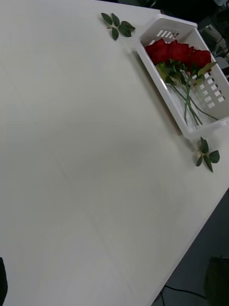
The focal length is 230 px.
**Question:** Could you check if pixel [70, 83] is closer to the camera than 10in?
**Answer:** no

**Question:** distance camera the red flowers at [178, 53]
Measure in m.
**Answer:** 0.741m

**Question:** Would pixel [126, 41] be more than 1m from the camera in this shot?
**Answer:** no

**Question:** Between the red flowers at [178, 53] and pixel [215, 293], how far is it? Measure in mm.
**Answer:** 770mm

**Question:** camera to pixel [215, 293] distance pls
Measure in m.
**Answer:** 0.096m

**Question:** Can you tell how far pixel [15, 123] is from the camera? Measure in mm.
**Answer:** 388mm

